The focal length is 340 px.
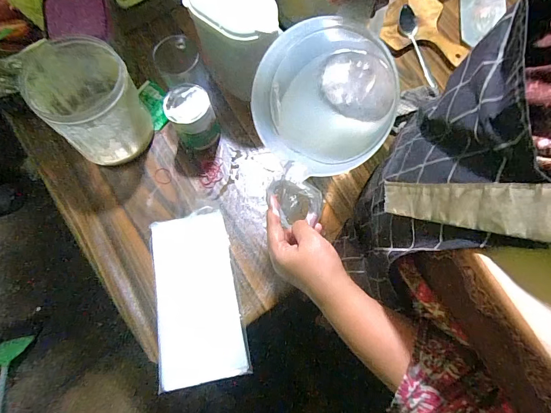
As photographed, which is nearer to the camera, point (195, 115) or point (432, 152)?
point (432, 152)

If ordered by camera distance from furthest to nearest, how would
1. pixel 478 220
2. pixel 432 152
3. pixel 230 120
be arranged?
pixel 230 120 > pixel 432 152 > pixel 478 220

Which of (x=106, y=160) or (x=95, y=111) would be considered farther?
(x=106, y=160)

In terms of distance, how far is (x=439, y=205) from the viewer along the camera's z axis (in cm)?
23.3

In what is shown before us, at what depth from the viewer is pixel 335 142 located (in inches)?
18.73

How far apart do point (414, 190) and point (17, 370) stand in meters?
1.41

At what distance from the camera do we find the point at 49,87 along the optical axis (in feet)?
1.75

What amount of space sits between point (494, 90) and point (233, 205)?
45.2 cm

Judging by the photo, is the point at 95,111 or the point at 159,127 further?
the point at 159,127

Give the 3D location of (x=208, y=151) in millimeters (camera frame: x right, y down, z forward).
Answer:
(-123, -100, 631)

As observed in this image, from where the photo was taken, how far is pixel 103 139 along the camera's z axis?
0.53 m

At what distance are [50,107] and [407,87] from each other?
0.62 meters

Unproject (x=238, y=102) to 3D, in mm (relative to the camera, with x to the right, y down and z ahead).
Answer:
(-69, -194, 643)

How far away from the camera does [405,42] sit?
2.253ft

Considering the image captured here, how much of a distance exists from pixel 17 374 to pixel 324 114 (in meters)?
1.30

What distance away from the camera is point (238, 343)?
0.54 meters

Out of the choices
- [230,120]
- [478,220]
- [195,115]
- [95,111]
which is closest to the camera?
[478,220]

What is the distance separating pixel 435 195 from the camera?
0.24 metres

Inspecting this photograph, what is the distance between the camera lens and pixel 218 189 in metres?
0.61

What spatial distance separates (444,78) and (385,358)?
0.59m

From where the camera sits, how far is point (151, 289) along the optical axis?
566mm

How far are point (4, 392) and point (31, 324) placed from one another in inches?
9.34

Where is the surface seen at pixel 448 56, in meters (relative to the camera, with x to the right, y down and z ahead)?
(0.347, -0.301, 0.691)
